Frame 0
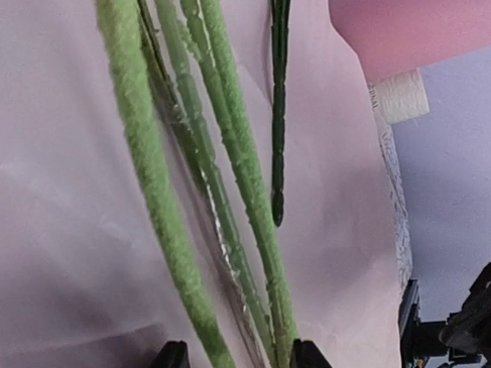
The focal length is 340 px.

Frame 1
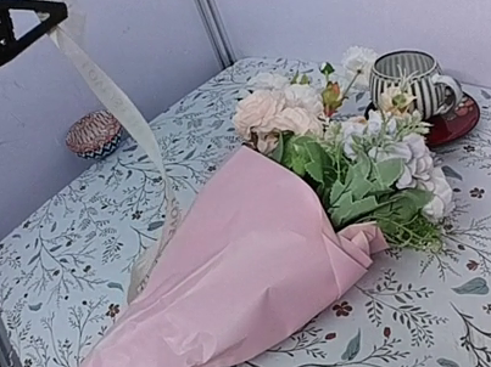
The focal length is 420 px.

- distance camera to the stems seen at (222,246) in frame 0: 0.12 m
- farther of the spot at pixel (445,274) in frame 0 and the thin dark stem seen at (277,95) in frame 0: the spot at pixel (445,274) in frame 0
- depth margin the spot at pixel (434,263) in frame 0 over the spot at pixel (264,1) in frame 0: 0.50 m
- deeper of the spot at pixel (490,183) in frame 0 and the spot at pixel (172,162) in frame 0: the spot at pixel (490,183) in frame 0
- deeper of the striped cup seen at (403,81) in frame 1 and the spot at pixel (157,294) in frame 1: the striped cup seen at (403,81) in frame 1
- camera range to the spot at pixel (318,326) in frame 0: 0.19 m
